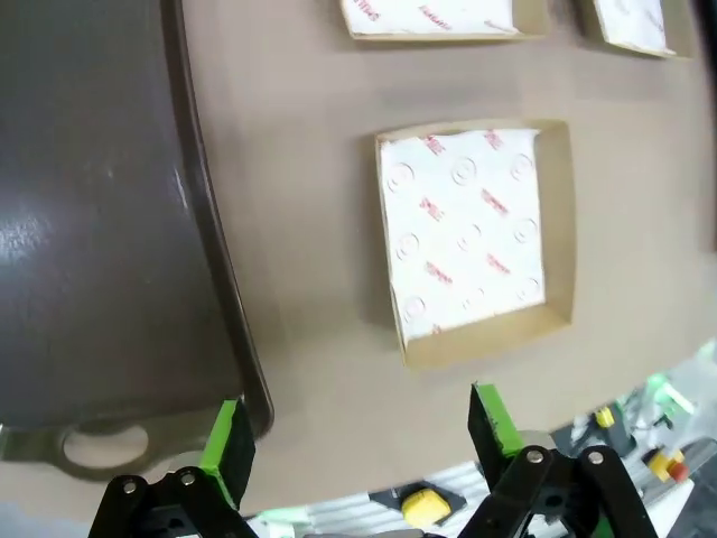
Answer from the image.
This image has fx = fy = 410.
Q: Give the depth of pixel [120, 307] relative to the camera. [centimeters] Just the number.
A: 23.0
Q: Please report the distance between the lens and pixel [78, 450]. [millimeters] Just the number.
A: 246
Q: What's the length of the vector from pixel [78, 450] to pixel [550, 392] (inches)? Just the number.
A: 15.8
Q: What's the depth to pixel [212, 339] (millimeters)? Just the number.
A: 248
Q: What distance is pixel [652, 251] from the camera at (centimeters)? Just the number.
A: 30.6
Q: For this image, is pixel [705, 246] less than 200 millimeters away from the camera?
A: no
